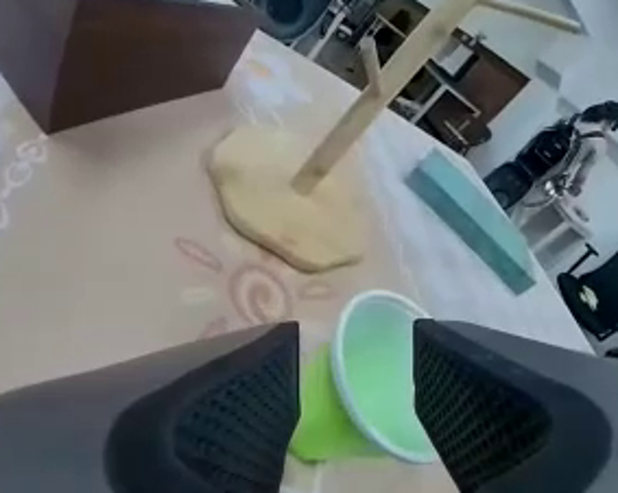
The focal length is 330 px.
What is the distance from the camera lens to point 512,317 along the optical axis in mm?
403

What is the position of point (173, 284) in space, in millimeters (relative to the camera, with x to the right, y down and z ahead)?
(-76, 23, 188)

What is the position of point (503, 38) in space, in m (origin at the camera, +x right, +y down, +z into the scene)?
(2.282, -2.374, 2.948)

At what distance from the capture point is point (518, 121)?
283.4 cm

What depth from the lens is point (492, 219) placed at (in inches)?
19.53

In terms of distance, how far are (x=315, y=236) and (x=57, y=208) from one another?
17.6 centimetres

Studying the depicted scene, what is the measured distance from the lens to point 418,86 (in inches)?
157.47

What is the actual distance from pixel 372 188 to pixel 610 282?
9.157ft

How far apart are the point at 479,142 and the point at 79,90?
145.00 inches

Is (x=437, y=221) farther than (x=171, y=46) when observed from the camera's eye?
Yes

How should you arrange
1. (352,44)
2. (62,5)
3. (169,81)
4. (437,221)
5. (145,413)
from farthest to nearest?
(352,44) > (437,221) > (169,81) > (62,5) > (145,413)

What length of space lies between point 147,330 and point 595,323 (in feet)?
9.22

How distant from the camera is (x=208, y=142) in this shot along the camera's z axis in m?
0.27

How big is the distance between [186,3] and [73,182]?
14.1 cm

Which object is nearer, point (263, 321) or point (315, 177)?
point (263, 321)

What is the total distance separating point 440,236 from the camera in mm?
423

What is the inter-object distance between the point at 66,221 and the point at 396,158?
0.46 meters

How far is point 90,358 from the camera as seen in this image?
0.14 metres

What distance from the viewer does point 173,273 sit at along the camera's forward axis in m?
0.19

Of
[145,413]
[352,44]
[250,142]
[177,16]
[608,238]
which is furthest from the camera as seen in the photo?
[352,44]

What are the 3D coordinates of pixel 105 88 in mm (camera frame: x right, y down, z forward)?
(-140, -99, 191)

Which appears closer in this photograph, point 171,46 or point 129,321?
point 129,321

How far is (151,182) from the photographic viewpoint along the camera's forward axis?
0.21m
